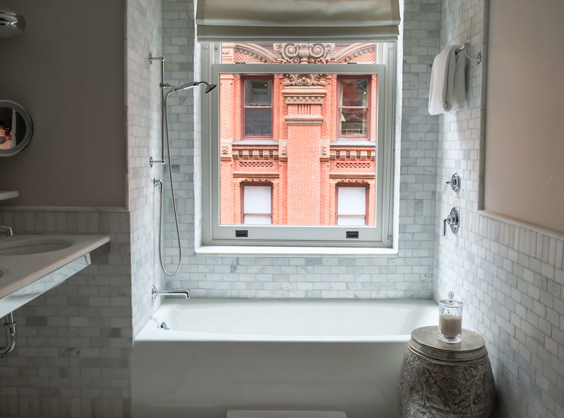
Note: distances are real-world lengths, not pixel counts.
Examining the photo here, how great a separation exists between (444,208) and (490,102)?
89cm

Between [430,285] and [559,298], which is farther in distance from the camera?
[430,285]

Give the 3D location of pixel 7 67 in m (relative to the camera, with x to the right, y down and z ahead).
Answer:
(-1.43, -0.74, 2.85)

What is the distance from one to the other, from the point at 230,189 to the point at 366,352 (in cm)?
158

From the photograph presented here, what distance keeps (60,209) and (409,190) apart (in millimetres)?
2167

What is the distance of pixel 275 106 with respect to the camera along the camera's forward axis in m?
3.84

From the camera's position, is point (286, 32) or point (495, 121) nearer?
point (495, 121)

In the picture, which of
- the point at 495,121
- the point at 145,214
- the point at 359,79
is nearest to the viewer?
the point at 495,121

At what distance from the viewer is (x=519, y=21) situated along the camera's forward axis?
2389 mm

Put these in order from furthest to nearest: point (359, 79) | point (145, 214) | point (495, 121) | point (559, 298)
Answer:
1. point (359, 79)
2. point (145, 214)
3. point (495, 121)
4. point (559, 298)

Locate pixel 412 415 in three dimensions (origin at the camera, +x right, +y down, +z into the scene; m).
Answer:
(0.61, 0.96, 2.56)

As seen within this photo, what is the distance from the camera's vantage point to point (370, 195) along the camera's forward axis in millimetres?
3908

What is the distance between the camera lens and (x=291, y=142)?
3841mm

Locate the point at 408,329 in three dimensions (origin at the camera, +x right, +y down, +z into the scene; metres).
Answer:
(0.80, 0.76, 3.46)

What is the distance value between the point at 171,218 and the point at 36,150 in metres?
1.04

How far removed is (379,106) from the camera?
12.5ft

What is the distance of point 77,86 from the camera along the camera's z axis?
2.88 m

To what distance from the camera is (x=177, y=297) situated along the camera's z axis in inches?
146

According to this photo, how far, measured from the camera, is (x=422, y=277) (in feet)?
12.2

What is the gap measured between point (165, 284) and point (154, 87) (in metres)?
1.32

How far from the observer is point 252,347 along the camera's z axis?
2959 mm

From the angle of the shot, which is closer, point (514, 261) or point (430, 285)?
point (514, 261)

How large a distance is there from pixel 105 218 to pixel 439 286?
2.11 metres
